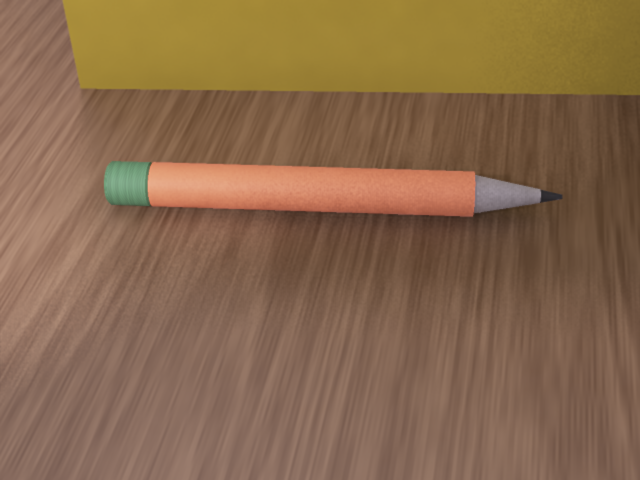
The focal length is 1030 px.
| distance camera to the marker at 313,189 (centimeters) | 32.3 |
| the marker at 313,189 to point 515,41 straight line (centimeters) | 10.2 |
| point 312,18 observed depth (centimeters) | 36.7 |
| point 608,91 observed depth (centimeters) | 38.0 |
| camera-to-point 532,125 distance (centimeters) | 36.7 |
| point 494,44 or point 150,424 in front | point 150,424 |
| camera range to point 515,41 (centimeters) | 36.8 |
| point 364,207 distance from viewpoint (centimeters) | 32.4 |
